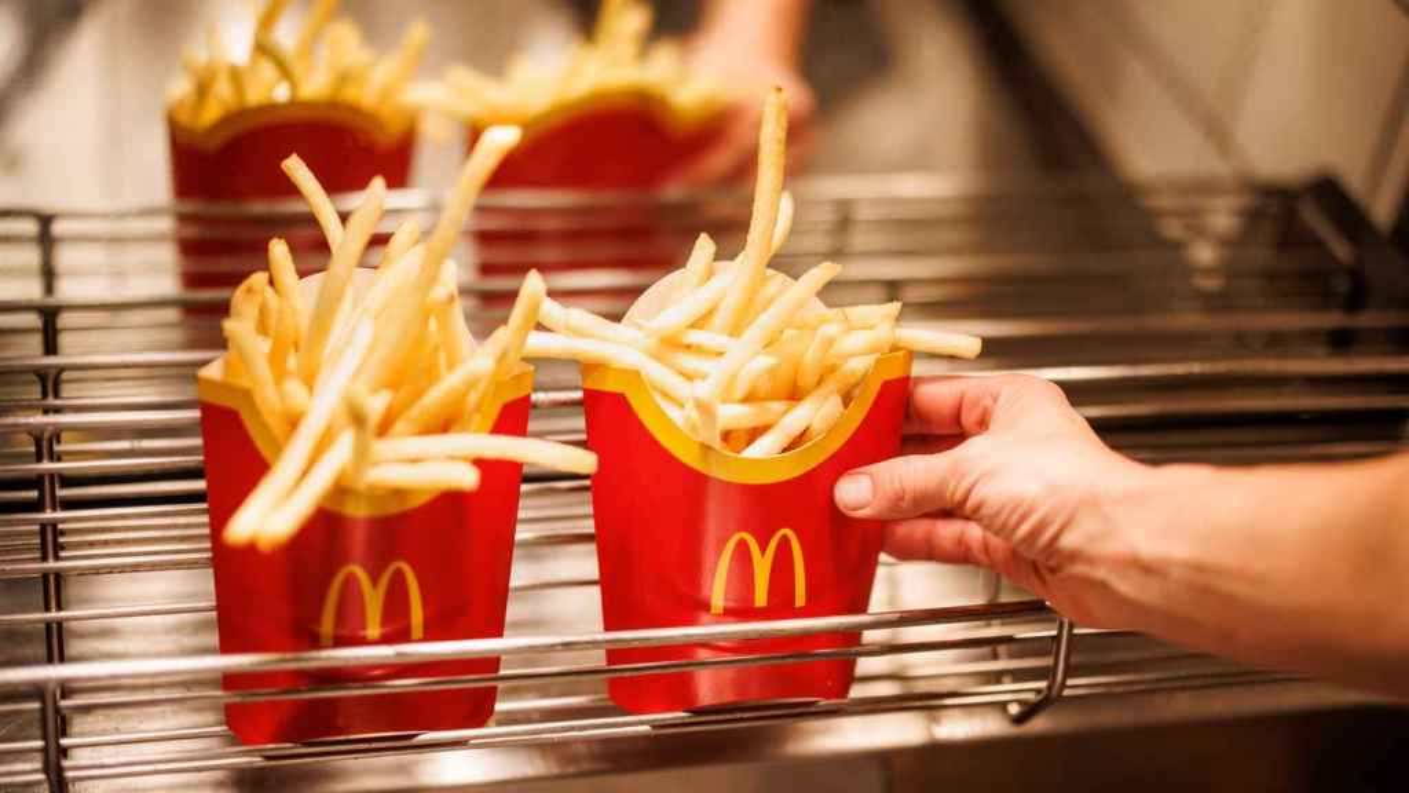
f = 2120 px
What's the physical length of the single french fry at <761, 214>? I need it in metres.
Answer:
0.080 metres.
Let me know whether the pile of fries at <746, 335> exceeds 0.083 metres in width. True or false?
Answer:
True.
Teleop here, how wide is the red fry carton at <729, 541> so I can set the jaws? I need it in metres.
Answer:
0.105 metres.
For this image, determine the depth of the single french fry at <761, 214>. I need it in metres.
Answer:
0.686 metres.
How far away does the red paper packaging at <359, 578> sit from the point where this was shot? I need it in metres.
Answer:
0.645 metres.
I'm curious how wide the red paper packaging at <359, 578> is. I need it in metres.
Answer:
0.095 metres.
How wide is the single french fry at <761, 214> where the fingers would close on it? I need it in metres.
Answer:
0.008 metres.
